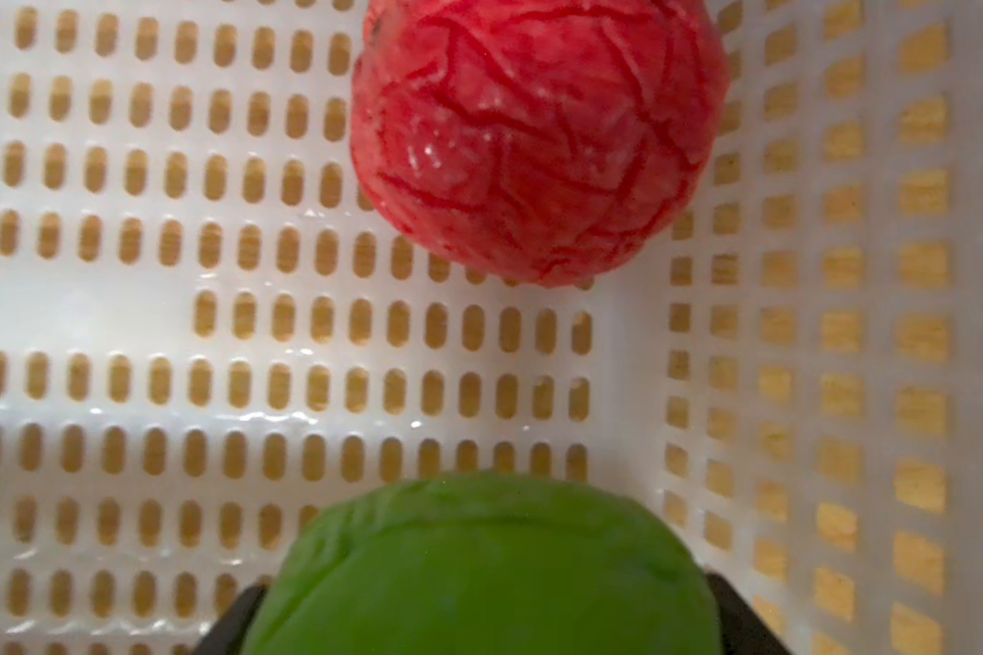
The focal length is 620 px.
Determine if the end effector, advanced 0.51 inches along its pointing direction, would still be short of the red apple.
[A] No
[B] Yes
B
Across and up/down, how far is the red apple from where the TCP is pointing?
[A] 0.4 inches right, then 2.7 inches up
[B] 0.4 inches right, then 2.7 inches down
A
